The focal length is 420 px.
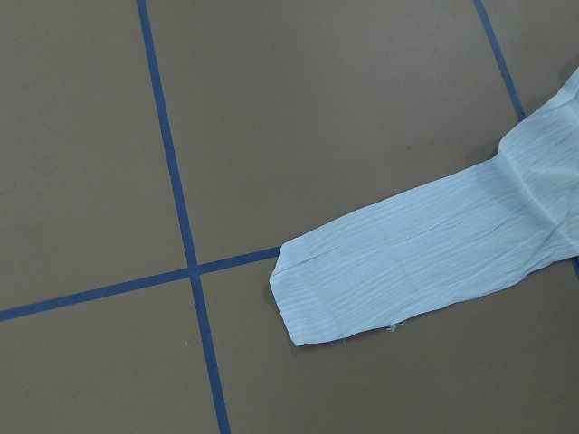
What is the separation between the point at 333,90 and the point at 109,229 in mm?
286

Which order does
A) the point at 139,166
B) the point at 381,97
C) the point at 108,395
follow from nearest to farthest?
1. the point at 108,395
2. the point at 139,166
3. the point at 381,97

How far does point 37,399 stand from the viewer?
0.393 m

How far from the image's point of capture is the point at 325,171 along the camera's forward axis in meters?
0.459

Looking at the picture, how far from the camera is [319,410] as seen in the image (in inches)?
16.01

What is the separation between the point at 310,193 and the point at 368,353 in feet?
0.572

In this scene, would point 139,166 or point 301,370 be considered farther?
point 139,166

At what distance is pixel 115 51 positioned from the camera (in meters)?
0.473

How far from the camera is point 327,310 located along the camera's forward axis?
0.423 metres

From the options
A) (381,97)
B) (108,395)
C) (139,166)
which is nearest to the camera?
(108,395)

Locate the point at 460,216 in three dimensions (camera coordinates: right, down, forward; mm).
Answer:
(185, -3, 456)

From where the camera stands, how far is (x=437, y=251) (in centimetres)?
44.5

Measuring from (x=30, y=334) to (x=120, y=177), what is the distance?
0.175 m

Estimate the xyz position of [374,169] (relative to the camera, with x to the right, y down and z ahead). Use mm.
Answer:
(94, -55, 463)

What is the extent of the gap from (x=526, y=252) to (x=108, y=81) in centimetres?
49.2

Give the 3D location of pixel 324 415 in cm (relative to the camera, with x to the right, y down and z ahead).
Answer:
(3.3, 18.9, 40.6)

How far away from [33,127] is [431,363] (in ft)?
1.582

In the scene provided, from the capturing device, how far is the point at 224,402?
0.403 metres

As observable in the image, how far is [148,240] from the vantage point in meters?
0.431

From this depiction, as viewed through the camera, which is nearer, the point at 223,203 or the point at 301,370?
the point at 301,370

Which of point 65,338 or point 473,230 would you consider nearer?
point 65,338

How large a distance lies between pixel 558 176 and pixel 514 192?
53 millimetres

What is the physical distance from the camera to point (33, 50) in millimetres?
467
